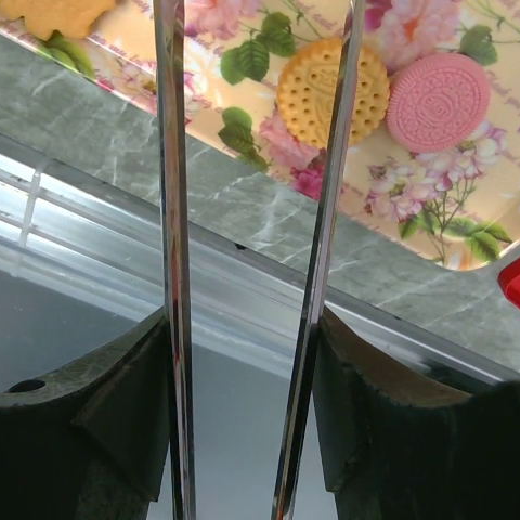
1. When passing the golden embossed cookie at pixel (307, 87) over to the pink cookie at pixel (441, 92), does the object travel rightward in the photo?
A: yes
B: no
A
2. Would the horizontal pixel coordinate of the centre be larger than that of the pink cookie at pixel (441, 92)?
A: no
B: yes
A
